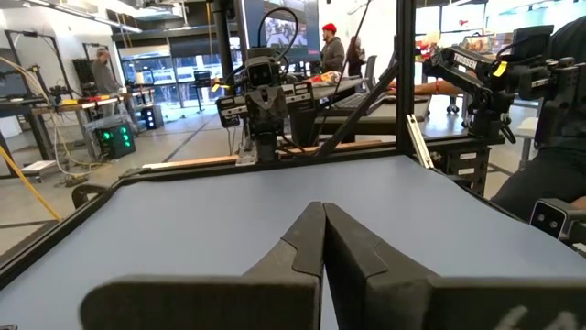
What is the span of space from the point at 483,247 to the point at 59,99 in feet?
16.43

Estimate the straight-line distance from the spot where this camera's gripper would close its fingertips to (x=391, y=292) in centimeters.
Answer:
6.3

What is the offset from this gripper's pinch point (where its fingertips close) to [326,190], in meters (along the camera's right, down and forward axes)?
(0.053, 0.027, 0.501)

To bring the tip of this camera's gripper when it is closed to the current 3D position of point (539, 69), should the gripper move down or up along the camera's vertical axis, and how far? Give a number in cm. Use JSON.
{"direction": "up", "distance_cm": 21.8}

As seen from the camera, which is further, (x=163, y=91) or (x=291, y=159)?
(x=163, y=91)

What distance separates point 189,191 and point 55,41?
5.46 metres

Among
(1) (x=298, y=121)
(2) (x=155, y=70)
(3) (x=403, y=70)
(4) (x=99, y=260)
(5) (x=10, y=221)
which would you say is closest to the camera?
(4) (x=99, y=260)

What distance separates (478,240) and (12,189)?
456.4 centimetres

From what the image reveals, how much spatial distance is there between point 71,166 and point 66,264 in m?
4.42

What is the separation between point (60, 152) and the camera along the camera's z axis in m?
4.04

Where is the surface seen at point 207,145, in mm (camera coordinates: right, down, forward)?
(-1268, -325, 4268)

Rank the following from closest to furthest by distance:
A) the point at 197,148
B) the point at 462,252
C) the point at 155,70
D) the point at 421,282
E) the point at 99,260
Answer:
1. the point at 421,282
2. the point at 462,252
3. the point at 99,260
4. the point at 197,148
5. the point at 155,70

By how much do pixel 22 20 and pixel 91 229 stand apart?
563.6cm

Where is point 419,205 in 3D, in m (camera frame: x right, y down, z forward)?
(0.215, 0.065, 0.511)

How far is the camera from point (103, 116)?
4513mm

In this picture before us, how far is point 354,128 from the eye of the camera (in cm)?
95.6

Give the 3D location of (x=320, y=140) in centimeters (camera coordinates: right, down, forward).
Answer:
(8.9, -9.9, 108.1)

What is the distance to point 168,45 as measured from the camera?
5.18m

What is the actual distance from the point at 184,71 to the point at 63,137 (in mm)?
2162

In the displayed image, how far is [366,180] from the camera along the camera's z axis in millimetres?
640

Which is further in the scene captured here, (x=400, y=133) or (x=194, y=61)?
(x=194, y=61)

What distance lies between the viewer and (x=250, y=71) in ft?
1.84

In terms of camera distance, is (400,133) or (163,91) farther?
(163,91)

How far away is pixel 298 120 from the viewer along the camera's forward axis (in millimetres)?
1067

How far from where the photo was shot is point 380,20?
3977 millimetres

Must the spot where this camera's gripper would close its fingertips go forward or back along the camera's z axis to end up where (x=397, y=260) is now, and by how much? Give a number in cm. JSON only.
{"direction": "back", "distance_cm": 4.5}

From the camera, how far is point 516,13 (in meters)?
4.01
